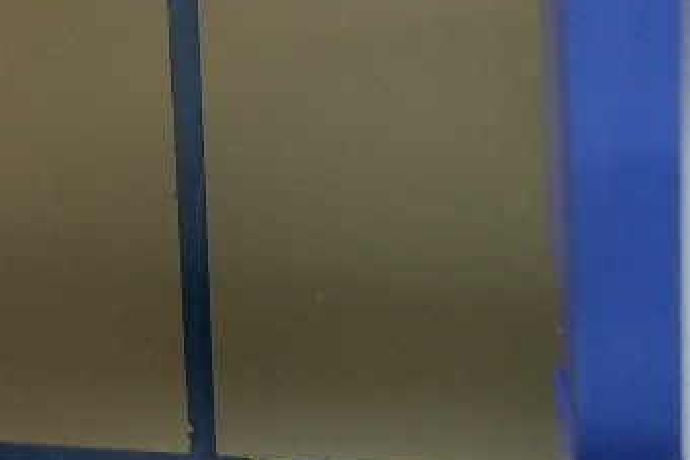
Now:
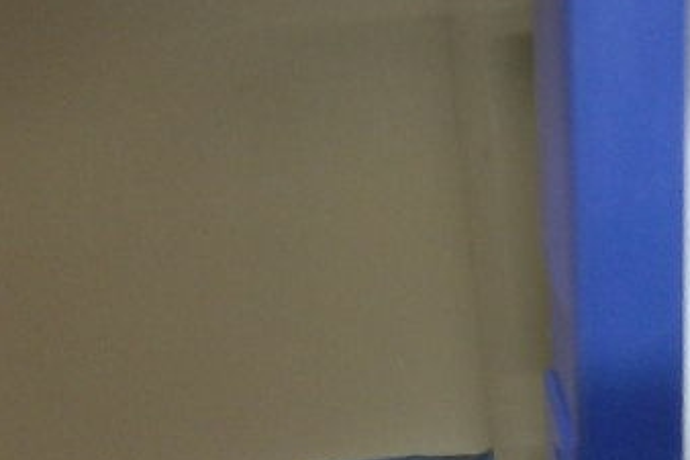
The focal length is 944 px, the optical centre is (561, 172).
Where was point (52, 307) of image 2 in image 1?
out of view
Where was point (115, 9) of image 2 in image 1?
out of view
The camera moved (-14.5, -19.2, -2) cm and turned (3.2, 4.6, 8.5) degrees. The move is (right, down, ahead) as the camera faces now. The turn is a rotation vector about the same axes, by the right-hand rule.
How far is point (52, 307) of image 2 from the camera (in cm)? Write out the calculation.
Same point in image 1: out of view, so can't triangulate
Depth ≈ 29.8 cm
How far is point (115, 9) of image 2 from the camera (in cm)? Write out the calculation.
Same point in image 1: out of view, so can't triangulate
Depth ≈ 28.5 cm
